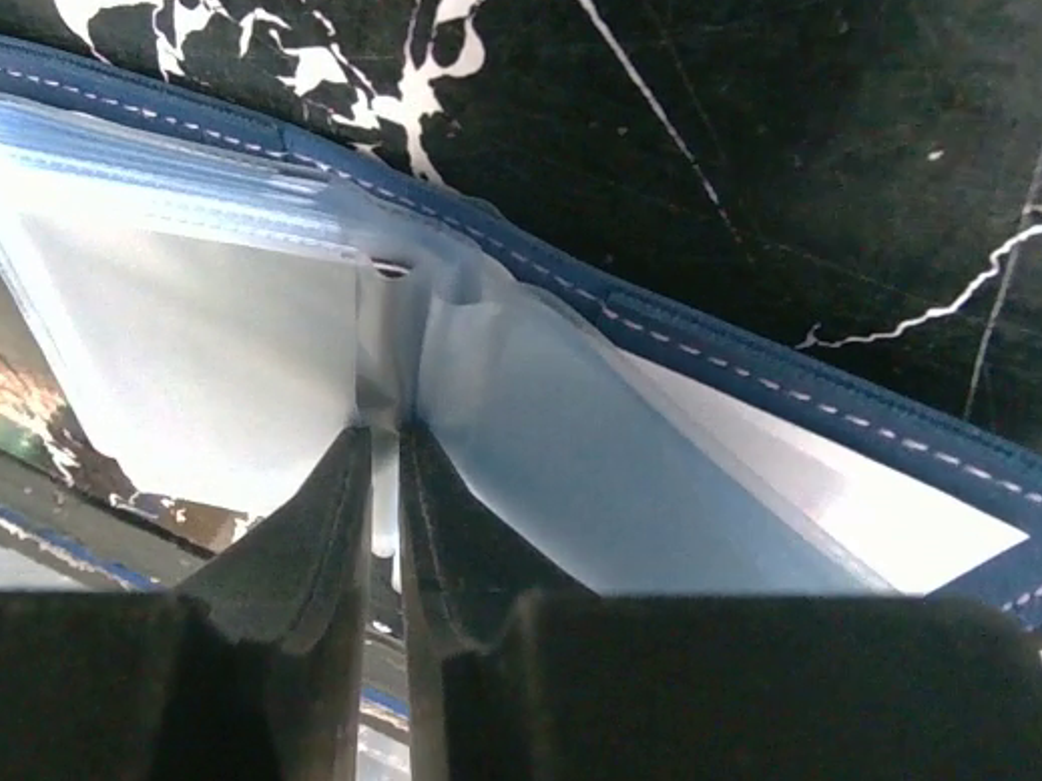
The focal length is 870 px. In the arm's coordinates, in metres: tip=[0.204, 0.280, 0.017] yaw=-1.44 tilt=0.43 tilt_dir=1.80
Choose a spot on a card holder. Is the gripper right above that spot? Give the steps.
Card holder: at (691, 400)
Where the gripper would land: (397, 410)
Gap right in the image: about 0.041 m
Gap up in the image: about 0.047 m
Image right, in the arm's axes = (cos(yaw), sin(yaw)) = (cos(-1.44), sin(-1.44)) = (0.130, -0.991)
Image up, in the arm's axes = (-sin(yaw), cos(yaw)) = (0.991, 0.130)
Move = gap right * image right + gap up * image up = 0.041 * (0.130, -0.991) + 0.047 * (0.991, 0.130) = (0.052, -0.035) m
Goal = tip + move = (0.204, 0.280) + (0.052, -0.035) = (0.256, 0.245) m
Distance to move = sqrt(0.052^2 + (-0.035)^2) = 0.063 m
Lined up (within 0.02 m)? 0.063 >= 0.02, so no
